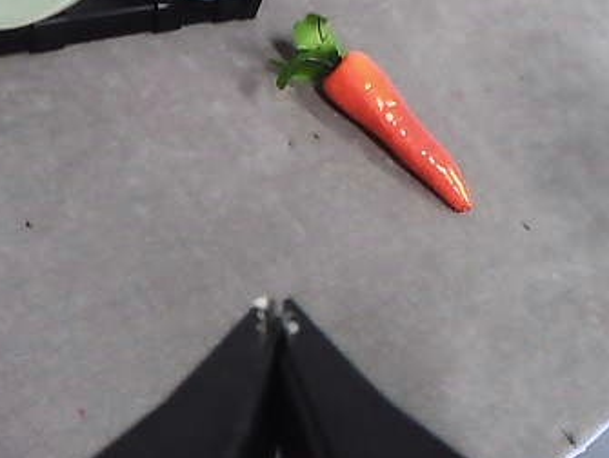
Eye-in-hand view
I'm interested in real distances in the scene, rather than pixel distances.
dist the spot at pixel (17,8) to the spot at pixel (71,139) ... 87mm
the spot at pixel (349,313) distance to camera ... 492mm
the spot at pixel (35,328) distance from the spot at pixel (66,355) ... 21mm
depth order the spot at pixel (66,355) vs the spot at pixel (71,139) - farther ... The spot at pixel (71,139)
range to the spot at pixel (35,328) ... 409mm
depth to the spot at pixel (268,200) ... 522mm
